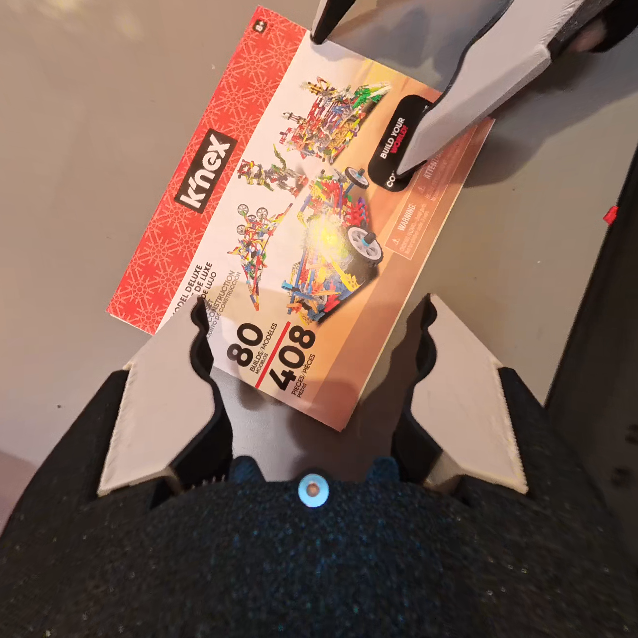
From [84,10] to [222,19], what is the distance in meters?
0.077

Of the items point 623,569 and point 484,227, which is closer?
point 623,569

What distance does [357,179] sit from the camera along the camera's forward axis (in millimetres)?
147

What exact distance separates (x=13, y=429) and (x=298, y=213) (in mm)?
197

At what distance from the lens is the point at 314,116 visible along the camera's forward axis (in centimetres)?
14.8

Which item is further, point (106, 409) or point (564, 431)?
point (564, 431)

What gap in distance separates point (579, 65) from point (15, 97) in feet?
1.022

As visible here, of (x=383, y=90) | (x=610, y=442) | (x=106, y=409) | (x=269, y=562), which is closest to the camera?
(x=269, y=562)

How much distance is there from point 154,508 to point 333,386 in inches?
4.05

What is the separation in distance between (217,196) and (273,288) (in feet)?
0.195

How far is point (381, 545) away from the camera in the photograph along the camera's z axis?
0.145 ft

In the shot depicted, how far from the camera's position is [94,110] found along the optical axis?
148 millimetres

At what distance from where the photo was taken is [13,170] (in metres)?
0.148

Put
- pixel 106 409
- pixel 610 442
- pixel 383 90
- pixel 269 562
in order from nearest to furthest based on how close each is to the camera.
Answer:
pixel 269 562, pixel 106 409, pixel 610 442, pixel 383 90

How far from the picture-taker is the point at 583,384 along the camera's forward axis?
0.134 m

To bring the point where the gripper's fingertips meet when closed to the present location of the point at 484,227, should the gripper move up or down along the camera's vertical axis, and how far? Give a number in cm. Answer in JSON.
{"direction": "up", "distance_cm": 3.5}

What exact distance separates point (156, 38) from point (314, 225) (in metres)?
0.136

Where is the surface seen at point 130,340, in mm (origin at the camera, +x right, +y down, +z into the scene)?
(-104, 12, 147)

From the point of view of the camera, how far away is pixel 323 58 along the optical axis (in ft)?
0.485

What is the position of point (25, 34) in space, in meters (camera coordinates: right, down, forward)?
(-0.163, -0.158, 0.149)

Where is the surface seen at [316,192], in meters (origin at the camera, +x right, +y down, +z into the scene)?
(-0.001, -0.070, 0.147)

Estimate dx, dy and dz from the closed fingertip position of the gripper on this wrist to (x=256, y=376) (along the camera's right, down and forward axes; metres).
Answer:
(-0.034, 0.047, -0.005)

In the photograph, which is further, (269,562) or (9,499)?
(9,499)

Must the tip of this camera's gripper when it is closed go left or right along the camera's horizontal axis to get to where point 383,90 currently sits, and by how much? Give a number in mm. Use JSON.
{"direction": "right", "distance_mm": 36}

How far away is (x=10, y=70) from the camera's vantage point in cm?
14.9

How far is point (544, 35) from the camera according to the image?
0.289 feet

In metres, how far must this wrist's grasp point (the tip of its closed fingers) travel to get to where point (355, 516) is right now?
0.116
